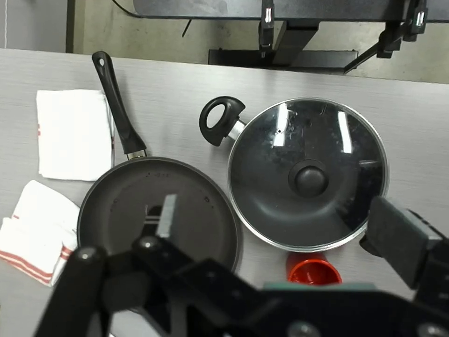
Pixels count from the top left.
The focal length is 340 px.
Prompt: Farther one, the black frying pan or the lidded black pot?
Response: black frying pan

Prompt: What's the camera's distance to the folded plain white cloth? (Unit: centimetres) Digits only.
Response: 69.1

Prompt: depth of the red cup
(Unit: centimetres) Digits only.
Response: 63.5

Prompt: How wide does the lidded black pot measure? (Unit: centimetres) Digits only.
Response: 24.7

